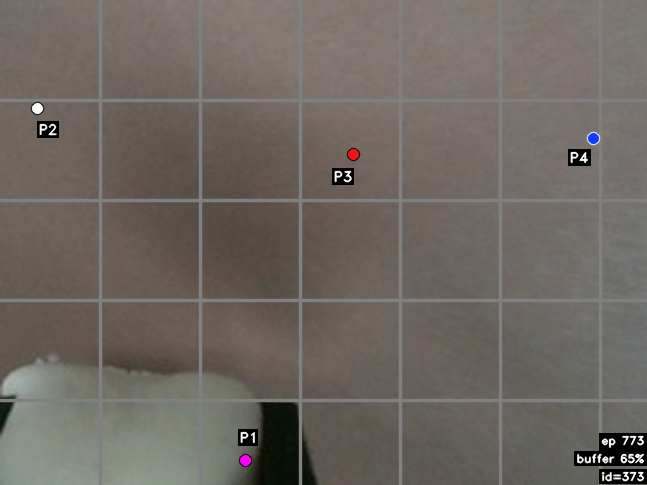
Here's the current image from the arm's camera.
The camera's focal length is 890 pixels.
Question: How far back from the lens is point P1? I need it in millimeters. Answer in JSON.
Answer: {"estimate_mm": 142}

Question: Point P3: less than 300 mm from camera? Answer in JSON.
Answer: {"estimate": true}

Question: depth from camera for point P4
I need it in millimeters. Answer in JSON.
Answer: {"estimate_mm": 169}

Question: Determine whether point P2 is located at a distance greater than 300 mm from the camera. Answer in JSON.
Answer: {"estimate": false}

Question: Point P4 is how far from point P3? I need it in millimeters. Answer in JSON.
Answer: {"estimate_mm": 43}

